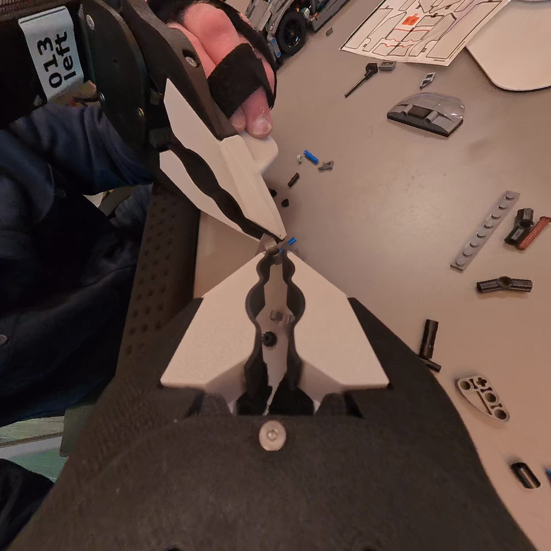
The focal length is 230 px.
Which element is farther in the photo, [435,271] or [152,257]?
[152,257]

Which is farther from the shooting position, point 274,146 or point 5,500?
point 5,500

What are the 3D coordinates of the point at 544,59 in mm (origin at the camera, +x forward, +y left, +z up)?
(179, -208, 167)

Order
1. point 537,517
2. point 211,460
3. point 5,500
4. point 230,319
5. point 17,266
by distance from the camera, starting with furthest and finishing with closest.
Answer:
point 17,266 > point 5,500 > point 537,517 > point 230,319 > point 211,460

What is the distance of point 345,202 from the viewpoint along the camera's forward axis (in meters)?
0.223

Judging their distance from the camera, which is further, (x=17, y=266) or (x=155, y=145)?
(x=17, y=266)

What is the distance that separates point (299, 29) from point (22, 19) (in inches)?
14.21

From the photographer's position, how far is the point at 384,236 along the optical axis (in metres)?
0.194

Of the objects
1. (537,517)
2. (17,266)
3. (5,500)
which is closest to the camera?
(537,517)

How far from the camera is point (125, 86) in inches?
5.36

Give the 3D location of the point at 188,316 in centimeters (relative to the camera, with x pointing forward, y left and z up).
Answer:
(8.5, 3.2, -1.5)

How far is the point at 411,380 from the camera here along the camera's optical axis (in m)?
0.065

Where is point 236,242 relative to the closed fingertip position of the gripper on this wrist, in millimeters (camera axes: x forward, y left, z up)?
(121, 46, 24)

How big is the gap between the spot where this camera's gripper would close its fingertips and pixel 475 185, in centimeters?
16.1

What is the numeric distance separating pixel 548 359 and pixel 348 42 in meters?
0.393

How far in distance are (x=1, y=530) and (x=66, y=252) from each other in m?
0.311

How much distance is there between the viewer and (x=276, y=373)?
19.7 cm

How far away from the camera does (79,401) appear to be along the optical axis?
43.7cm

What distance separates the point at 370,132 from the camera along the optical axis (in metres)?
0.237

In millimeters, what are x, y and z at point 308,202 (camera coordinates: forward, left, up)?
(244, -35, 77)

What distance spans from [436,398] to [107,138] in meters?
0.476

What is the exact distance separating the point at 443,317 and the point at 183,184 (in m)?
0.202

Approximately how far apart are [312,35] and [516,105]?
310mm

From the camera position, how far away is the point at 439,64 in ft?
0.714

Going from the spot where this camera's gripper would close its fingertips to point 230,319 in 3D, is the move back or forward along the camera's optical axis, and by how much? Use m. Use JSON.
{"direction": "back", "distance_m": 0.069}

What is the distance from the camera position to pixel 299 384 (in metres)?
0.075

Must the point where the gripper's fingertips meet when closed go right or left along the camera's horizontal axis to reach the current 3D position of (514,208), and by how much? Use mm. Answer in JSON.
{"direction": "right", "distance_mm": 163}
